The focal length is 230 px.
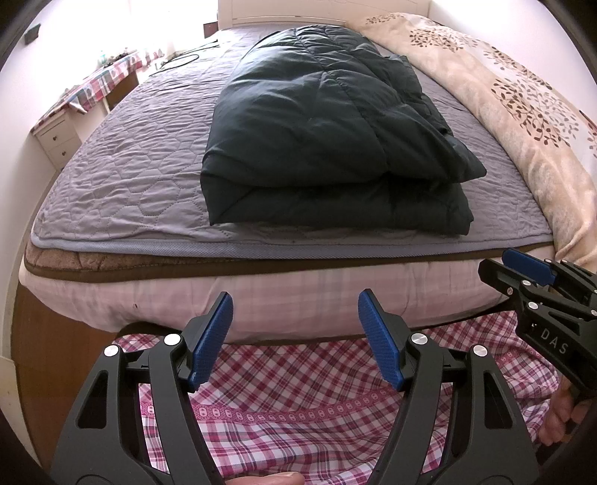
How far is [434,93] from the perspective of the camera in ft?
1.57

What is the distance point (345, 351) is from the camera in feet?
0.79

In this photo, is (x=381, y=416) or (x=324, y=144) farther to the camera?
(x=381, y=416)

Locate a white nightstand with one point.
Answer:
(56, 138)

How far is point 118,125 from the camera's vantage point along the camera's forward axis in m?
0.34

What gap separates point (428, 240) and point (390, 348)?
0.593 ft

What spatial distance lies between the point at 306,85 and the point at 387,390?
12.24 inches

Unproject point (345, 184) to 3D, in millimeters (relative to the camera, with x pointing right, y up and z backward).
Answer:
(41, 44, -181)

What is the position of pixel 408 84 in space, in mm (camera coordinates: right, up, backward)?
(123, 168, -185)

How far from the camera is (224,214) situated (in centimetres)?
17.5

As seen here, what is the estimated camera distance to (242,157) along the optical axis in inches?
5.83

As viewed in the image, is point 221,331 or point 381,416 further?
point 381,416

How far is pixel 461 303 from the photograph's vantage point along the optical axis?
0.21 metres

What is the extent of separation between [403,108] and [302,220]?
0.427ft

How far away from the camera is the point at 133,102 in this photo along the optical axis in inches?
15.97

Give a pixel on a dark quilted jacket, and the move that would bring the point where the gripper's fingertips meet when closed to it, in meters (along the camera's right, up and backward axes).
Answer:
[328,138], offset (0.023, 0.102, -0.011)

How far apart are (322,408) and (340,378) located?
1.70 inches

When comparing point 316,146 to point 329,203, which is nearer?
point 316,146

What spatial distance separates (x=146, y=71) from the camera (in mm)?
1245

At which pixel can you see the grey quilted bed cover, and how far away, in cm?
[123, 175], 24.3 cm
